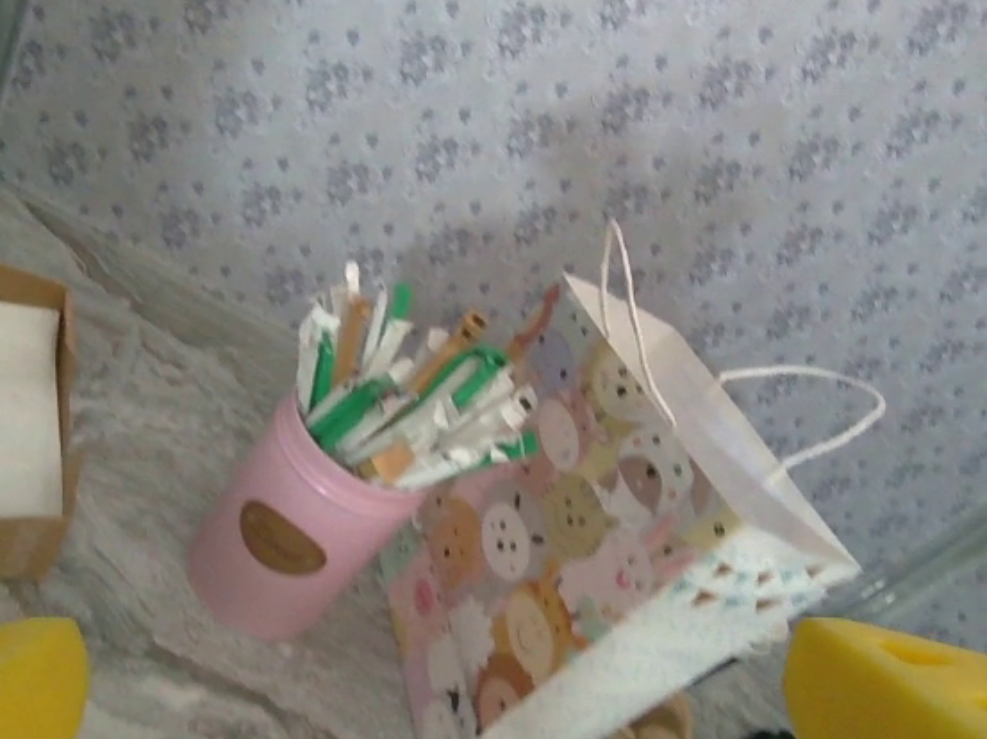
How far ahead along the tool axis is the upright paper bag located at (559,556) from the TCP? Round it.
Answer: Moving straight along its axis, the tool tip reaches the level of the upright paper bag after 26 cm.
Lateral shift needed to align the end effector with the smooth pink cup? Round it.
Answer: The left-right offset of the smooth pink cup with respect to the end effector is 9 cm left.
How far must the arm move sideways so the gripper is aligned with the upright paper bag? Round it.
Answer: Centering the tool tip on the upright paper bag calls for a sideways translation of 7 cm right.
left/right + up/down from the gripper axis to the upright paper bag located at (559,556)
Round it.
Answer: In the end effector's frame, pointing the fingers straight at the upright paper bag located at (559,556) calls for a shift of 7 cm right and 19 cm down.
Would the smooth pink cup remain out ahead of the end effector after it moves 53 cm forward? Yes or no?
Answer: no
